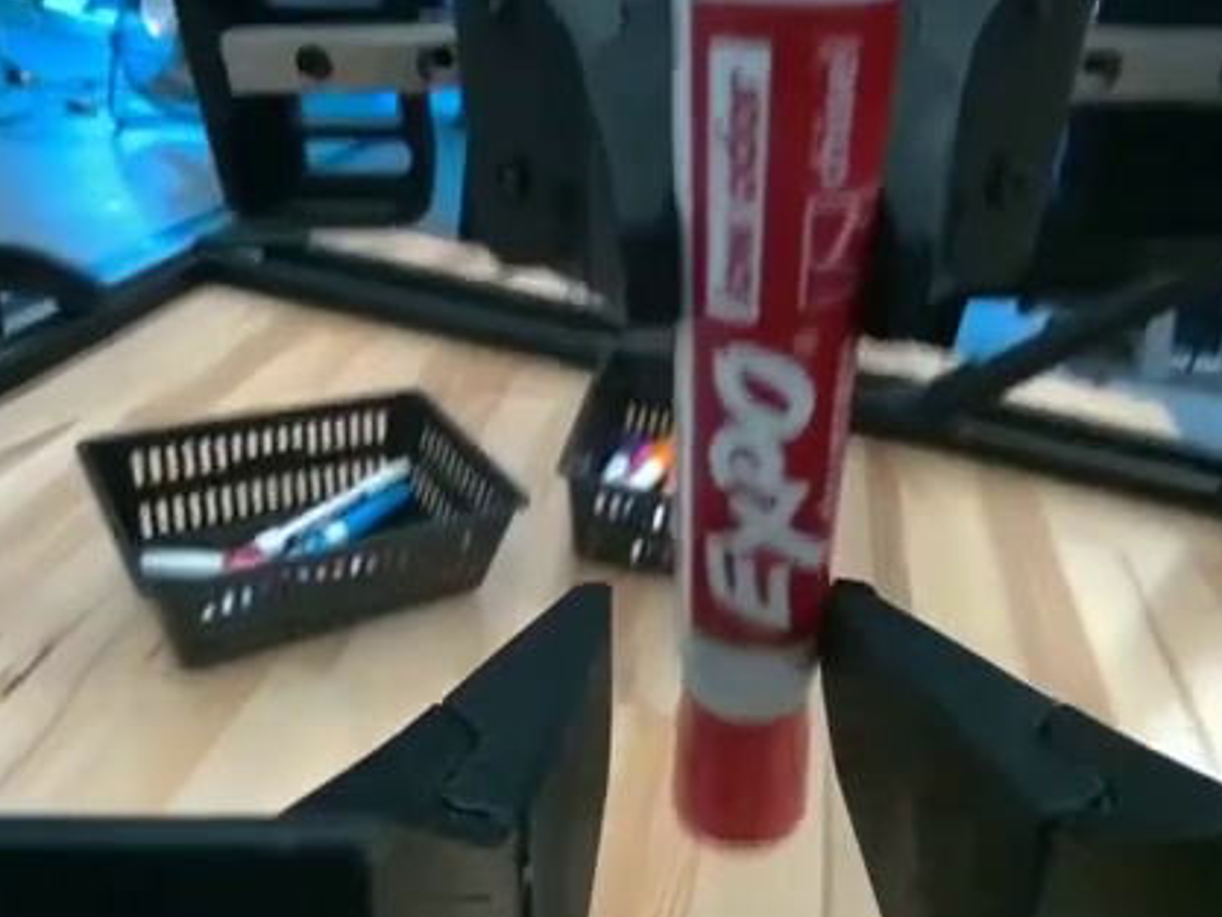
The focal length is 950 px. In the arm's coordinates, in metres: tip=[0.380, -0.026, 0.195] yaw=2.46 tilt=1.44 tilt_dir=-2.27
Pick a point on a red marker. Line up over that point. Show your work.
Red marker: at (760, 432)
Spot straight below the gripper: (724, 631)
Offset right in the picture ≈ -0.001 m
Offset up in the picture ≈ -0.006 m (as if seen from straight overhead; perspective puts the point's pixel above the landing spot)
Picture right, in the arm's axes = (cos(yaw), sin(yaw)) = (cos(2.46), sin(2.46)) = (-0.777, 0.630)
Picture up, in the arm's axes = (-sin(yaw), cos(yaw)) = (-0.630, -0.777)
Move = offset right × picture right + offset up × picture up = -0.001 × (-0.777, 0.630) + (-0.006) × (-0.630, -0.777) = (0.005, 0.004) m
Goal = tip + move = (0.380, -0.026) + (0.005, 0.004) = (0.385, -0.022) m
Length of the move = √(0.005² + 0.004²) = 0.006 m
Lined up already (within 0.02 m)? 0.006 < 0.02, so yes
